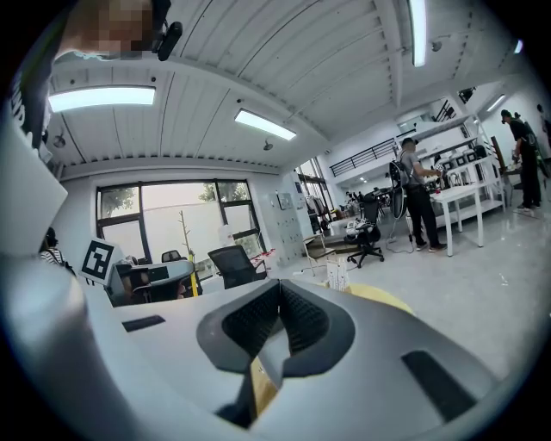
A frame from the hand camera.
- Pixel (189, 198) or pixel (241, 157): which one is farther away from the camera?
- pixel (241, 157)
- what is distance between pixel (219, 201) and pixel (241, 157)
- around 127 centimeters
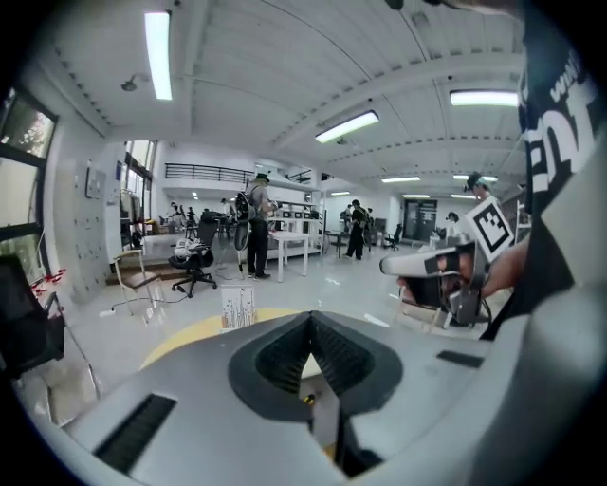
- Pixel (190, 263) or pixel (286, 266): which one is farther away from the camera?
- pixel (286, 266)
- what is distance between pixel (352, 297) and pixel (313, 285)
- around 68 centimeters
